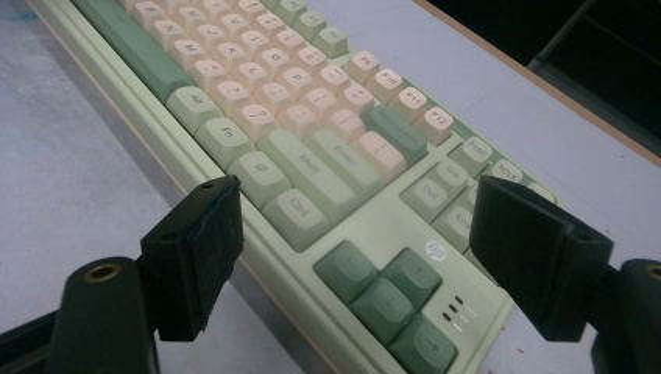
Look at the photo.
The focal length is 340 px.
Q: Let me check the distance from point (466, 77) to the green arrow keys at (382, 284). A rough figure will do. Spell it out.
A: Twenty-eight centimetres.
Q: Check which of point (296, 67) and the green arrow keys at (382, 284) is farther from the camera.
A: Point (296, 67).
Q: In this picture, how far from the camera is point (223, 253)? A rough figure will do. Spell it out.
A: Eight centimetres.
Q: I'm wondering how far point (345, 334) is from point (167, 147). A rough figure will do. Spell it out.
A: Ten centimetres.
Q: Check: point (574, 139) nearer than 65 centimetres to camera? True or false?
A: True.
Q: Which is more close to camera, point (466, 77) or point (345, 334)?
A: Point (345, 334).
